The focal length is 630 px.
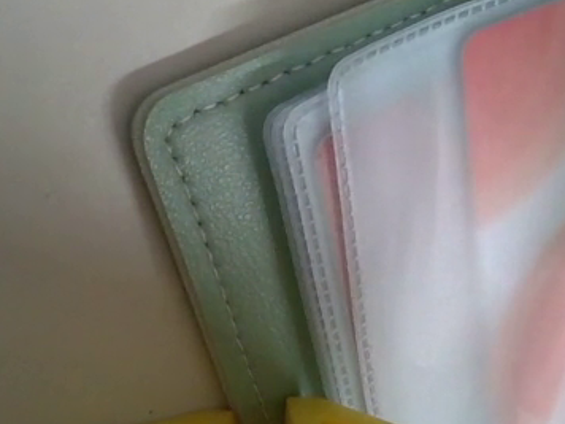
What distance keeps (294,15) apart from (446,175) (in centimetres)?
3.0

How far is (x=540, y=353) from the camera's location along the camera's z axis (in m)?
0.114

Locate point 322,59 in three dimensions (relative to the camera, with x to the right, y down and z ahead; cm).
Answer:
(0.5, -1.8, 7.2)

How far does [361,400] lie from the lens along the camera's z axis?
3.65 inches

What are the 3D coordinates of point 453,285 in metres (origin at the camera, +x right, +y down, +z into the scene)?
(0.025, 0.011, 0.094)

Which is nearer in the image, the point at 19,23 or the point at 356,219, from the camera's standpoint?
the point at 19,23

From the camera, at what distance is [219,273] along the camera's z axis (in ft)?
0.246

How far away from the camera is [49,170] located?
0.062 m

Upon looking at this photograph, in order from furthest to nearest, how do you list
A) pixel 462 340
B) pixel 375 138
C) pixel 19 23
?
pixel 462 340 > pixel 375 138 > pixel 19 23

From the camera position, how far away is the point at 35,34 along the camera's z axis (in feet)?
0.185

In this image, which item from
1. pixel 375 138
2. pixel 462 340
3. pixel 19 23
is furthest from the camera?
pixel 462 340

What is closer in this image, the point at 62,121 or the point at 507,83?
the point at 62,121

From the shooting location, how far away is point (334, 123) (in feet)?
0.236

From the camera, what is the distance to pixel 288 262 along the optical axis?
0.080 m

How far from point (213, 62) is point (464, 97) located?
0.033 meters

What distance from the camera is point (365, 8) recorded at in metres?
0.075

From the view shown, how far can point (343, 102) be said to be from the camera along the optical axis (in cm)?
7.1

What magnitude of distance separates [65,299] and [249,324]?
0.078ft

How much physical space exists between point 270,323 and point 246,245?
0.012 metres

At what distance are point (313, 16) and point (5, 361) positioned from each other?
0.172 feet

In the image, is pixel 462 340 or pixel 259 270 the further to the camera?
pixel 462 340

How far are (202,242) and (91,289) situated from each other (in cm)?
1.4

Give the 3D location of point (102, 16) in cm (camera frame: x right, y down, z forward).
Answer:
(-1.8, -1.9, 6.0)
